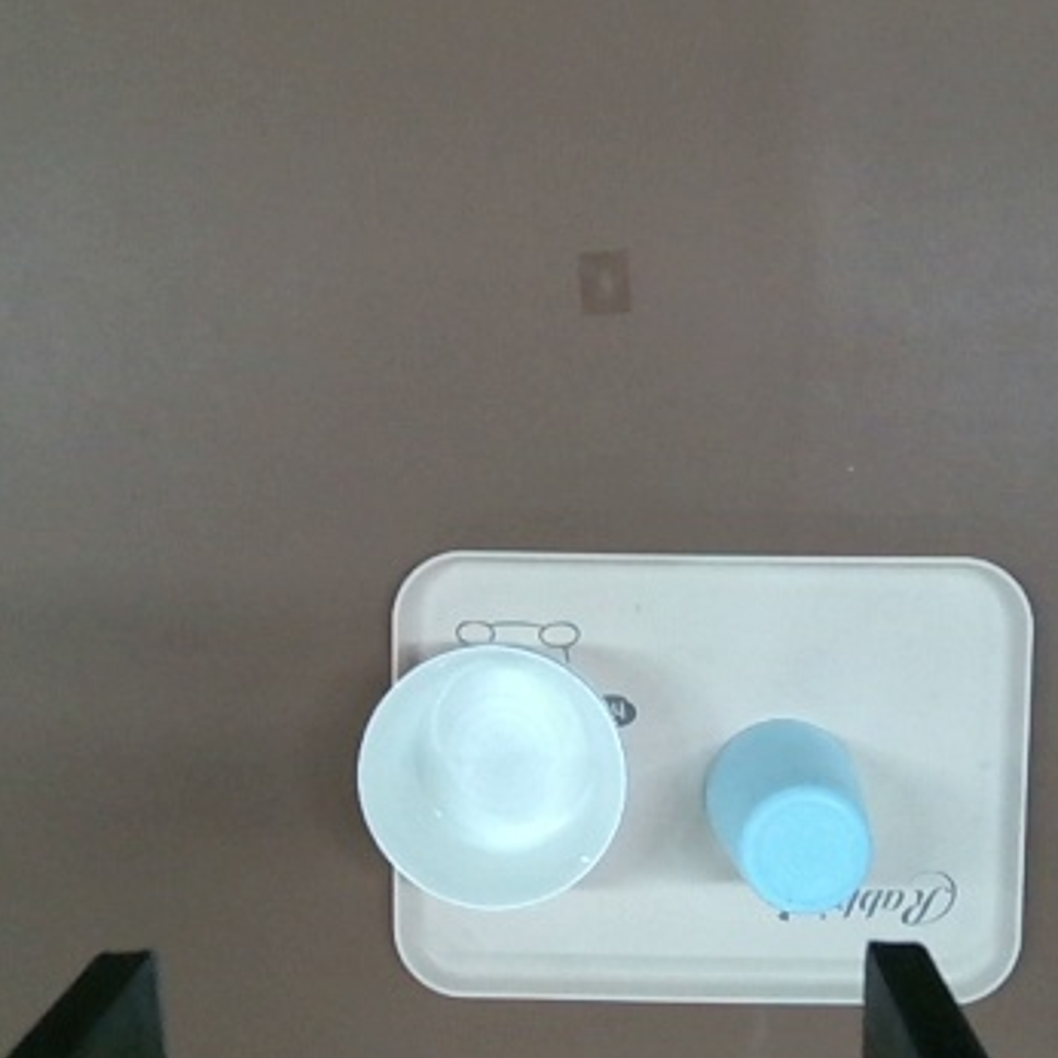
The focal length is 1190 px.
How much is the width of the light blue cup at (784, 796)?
Maybe 2.4 in.
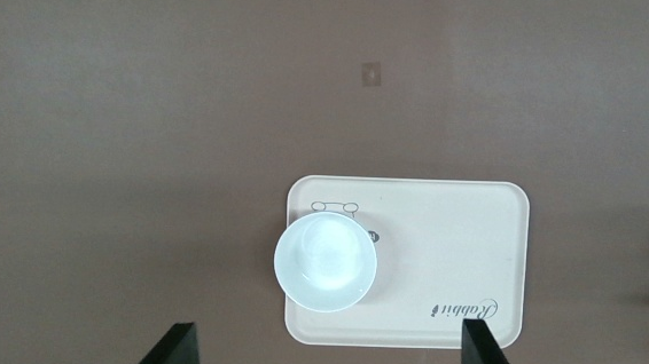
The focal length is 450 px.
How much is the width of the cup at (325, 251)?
Maybe 4.7 in.
